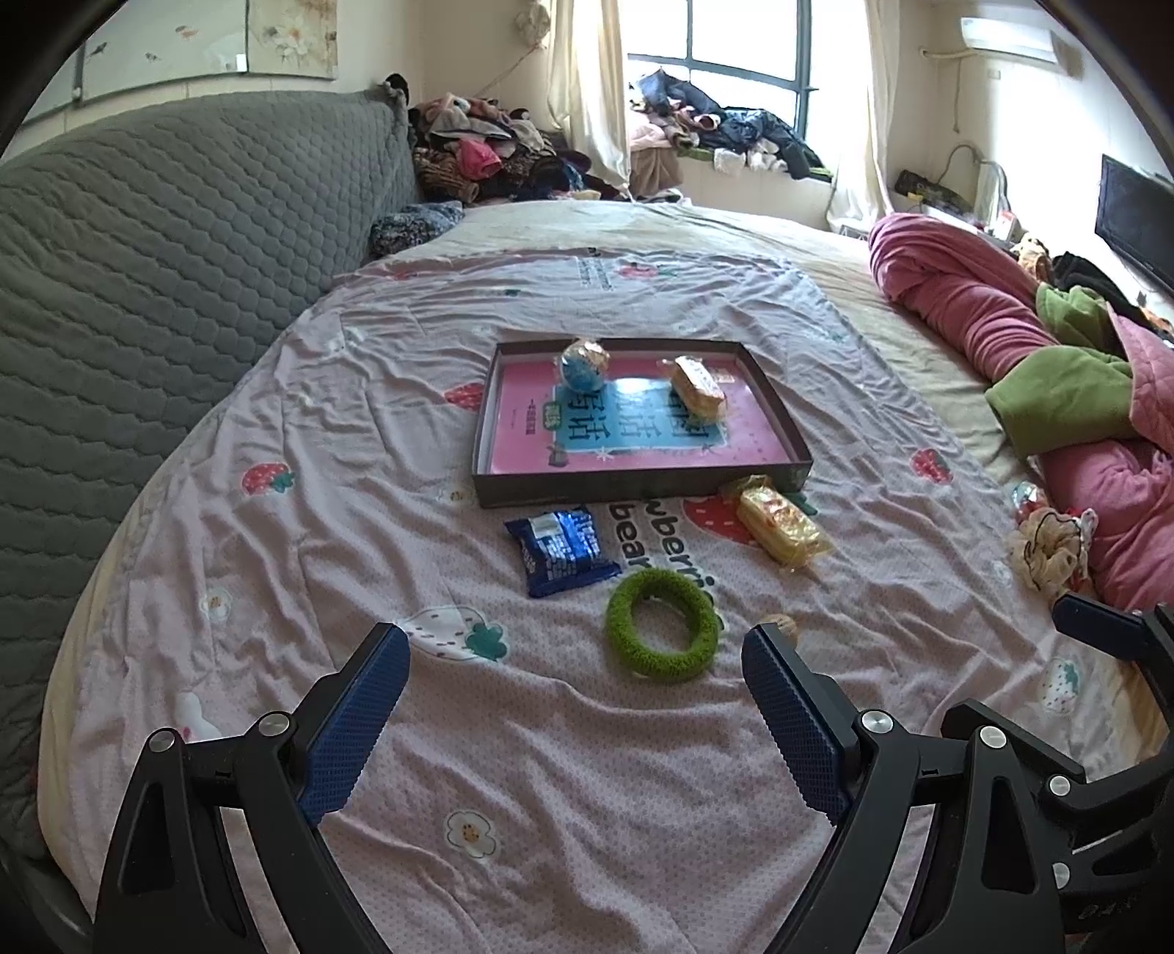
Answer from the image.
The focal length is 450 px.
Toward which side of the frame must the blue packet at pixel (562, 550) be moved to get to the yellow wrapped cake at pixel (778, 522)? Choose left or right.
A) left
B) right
B
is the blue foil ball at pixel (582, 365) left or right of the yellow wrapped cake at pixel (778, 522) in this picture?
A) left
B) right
A
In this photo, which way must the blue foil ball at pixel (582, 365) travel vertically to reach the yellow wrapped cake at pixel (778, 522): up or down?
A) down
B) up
A
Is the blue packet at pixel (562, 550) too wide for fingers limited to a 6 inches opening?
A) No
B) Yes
A
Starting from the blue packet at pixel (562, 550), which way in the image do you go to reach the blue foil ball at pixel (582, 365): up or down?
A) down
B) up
B
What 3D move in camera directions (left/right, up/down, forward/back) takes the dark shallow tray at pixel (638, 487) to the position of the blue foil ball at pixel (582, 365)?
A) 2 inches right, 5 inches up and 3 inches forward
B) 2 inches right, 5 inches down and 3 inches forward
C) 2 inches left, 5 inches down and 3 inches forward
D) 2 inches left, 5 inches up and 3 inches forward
D
